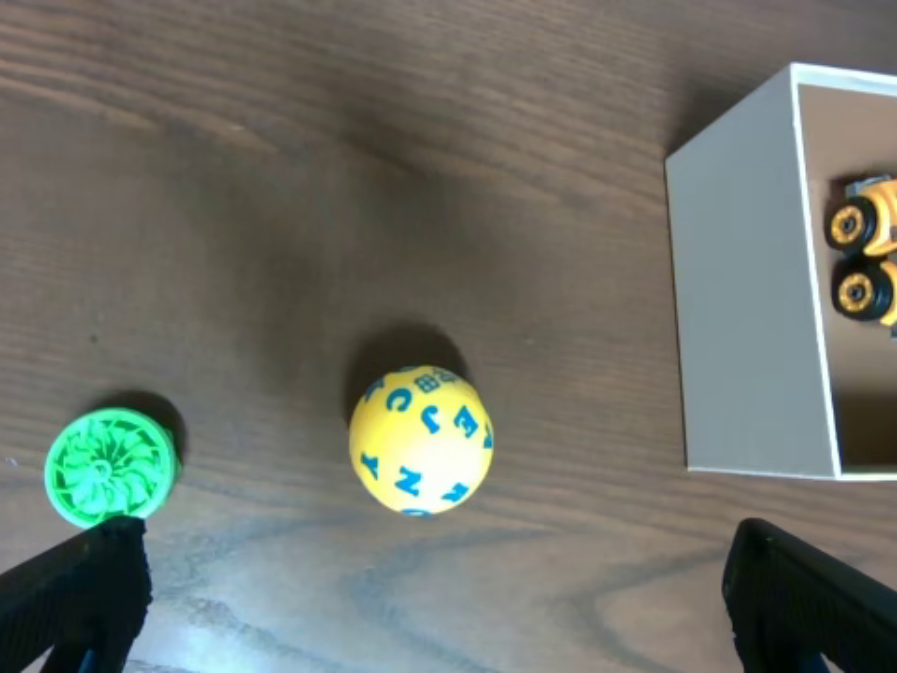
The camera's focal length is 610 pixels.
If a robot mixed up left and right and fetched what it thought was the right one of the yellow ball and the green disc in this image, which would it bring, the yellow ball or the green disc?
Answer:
the green disc
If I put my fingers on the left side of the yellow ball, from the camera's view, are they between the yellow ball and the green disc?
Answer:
yes
